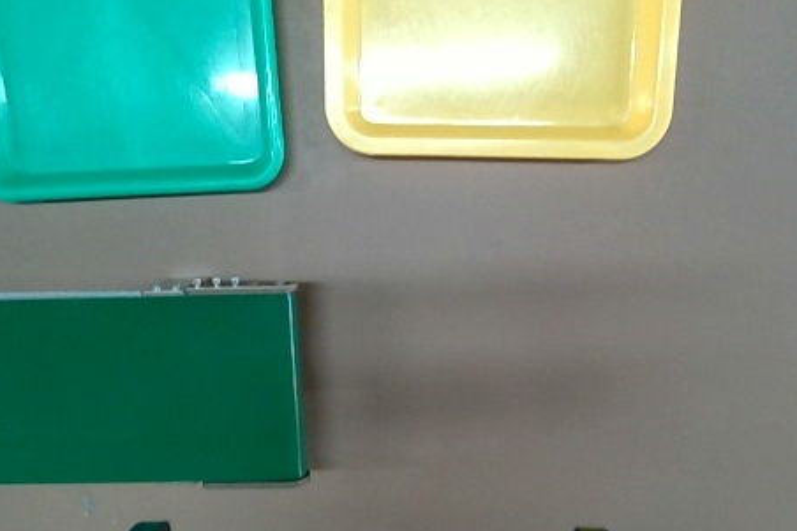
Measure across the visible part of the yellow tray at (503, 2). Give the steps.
Actual span ≈ 26.5 cm
Edge pixels: (325, 14), (677, 14)
Span in the image = 677 - 325 = 352 px
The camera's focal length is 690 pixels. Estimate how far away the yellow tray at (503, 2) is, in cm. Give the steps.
Distance = focal length * actual span / span in the image = 690 * 26.5 / 352 = 51.9 cm
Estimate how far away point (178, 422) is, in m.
0.52
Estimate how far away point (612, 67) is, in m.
0.53
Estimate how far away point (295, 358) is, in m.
0.52
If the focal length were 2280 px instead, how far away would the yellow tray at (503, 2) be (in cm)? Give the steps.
Distance = focal length * actual span / span in the image = 2280 * 26.5 / 352 = 171.6 cm
